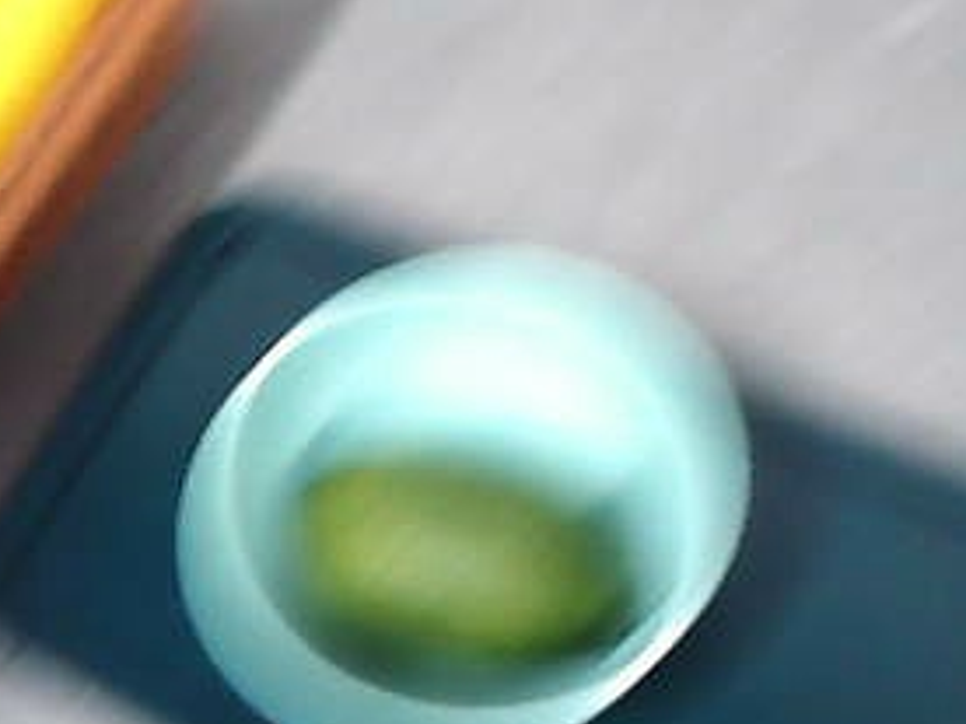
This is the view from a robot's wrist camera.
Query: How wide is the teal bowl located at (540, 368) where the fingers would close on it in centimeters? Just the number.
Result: 11.7
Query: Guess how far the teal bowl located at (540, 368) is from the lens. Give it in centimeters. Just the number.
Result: 38.9
